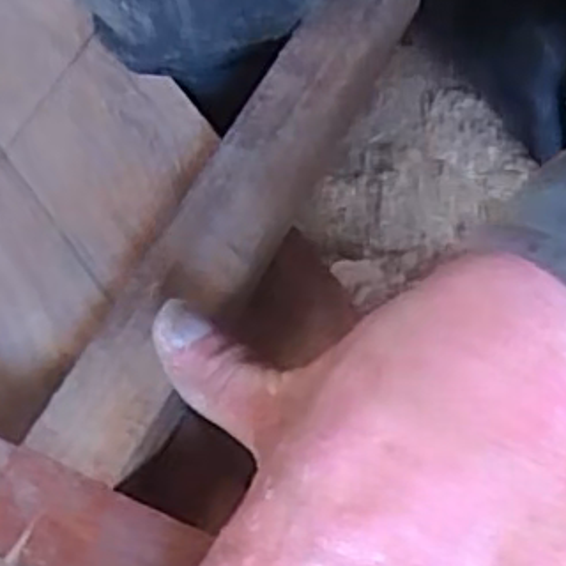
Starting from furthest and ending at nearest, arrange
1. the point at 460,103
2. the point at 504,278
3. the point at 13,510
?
the point at 460,103 > the point at 13,510 > the point at 504,278

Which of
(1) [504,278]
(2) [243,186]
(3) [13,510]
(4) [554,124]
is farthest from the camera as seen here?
(4) [554,124]

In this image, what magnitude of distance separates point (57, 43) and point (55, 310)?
5.17 inches

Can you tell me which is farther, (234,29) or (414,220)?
(414,220)

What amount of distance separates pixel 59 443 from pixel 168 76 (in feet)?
0.56

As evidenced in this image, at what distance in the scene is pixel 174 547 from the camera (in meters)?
0.26

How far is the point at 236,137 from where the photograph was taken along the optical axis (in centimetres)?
34.5

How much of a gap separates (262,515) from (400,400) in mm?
40

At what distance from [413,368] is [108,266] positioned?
16.9cm

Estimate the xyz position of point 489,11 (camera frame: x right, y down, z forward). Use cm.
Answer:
(11.6, -15.3, 56.5)

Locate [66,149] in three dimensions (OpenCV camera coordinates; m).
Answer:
(-0.082, -0.051, 0.375)

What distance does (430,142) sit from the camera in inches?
24.18

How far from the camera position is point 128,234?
35.4cm

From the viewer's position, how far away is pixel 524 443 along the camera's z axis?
0.624 ft

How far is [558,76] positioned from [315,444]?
381mm

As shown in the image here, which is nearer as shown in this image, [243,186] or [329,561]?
[329,561]

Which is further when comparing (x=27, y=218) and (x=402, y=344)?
(x=27, y=218)

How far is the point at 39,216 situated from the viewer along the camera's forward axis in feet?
1.17

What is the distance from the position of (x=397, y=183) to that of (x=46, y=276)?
29.5cm

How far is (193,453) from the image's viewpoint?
1.018 feet

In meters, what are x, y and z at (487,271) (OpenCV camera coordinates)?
(0.041, -0.002, 0.199)

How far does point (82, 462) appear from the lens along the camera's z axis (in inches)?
10.93

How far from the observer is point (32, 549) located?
0.26m
